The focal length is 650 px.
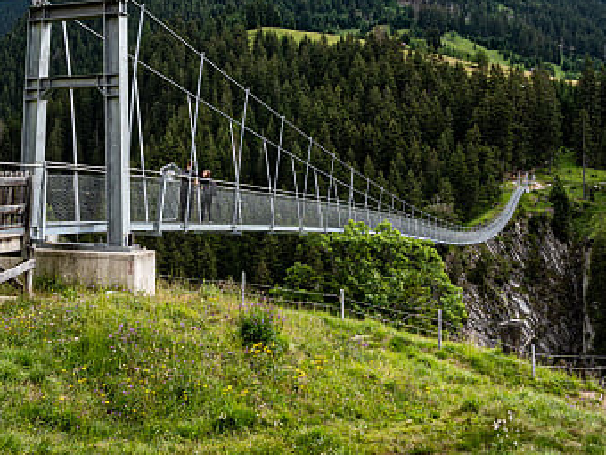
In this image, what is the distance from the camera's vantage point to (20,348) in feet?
25.5

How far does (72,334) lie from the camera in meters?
8.40

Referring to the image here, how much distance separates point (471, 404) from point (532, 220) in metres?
65.0

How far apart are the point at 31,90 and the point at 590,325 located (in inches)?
2564

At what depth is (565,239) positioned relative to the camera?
234 ft

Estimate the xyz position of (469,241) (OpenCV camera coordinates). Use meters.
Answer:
(12.11, 0.81, 48.74)

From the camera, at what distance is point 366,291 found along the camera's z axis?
87.1 feet

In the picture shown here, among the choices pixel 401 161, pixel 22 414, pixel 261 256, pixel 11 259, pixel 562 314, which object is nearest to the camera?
pixel 22 414

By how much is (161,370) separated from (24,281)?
4.29 metres

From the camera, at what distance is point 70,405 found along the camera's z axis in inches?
264

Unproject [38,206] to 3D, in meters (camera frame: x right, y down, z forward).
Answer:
(-4.58, -0.40, 11.15)

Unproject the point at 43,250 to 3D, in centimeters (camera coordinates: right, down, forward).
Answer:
(-462, 37, 1159)

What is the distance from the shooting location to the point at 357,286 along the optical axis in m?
27.2

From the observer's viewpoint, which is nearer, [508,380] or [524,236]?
[508,380]

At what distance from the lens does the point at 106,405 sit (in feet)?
22.8

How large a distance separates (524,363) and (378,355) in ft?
22.1

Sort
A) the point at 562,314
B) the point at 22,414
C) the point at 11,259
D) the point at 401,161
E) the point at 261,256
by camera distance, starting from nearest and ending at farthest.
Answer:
the point at 22,414
the point at 11,259
the point at 261,256
the point at 562,314
the point at 401,161

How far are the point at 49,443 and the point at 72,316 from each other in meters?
3.29

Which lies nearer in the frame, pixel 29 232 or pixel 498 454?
pixel 498 454

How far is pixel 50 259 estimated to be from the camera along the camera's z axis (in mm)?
11529

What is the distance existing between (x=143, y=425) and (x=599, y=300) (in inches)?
2644

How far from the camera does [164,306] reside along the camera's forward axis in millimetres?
10595
